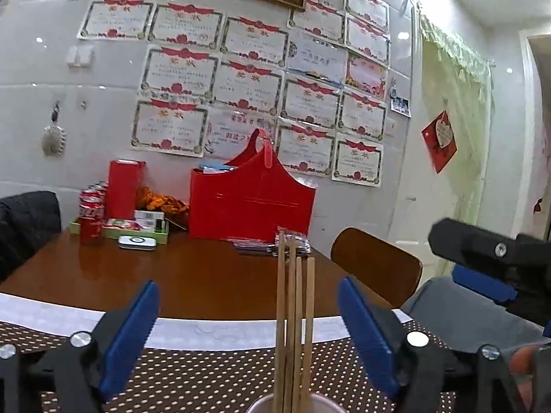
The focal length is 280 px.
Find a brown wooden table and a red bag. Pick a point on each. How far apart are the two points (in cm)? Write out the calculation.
Brown wooden table: at (198, 273), depth ≈ 62.2 cm
Red bag: at (249, 200), depth ≈ 89.7 cm
Gap across the image ≈ 21.0 cm
Depth gap = 89.7 - 62.2 = 27.5 cm
Distance = √(gap across the image² + depth gap²) = √(21.0² + 27.5²) = 34.6 cm
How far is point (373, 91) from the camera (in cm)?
115.5
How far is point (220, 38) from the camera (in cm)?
94.3
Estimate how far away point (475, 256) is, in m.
0.089
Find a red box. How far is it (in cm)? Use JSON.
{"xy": [123, 187], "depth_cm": 84.3}
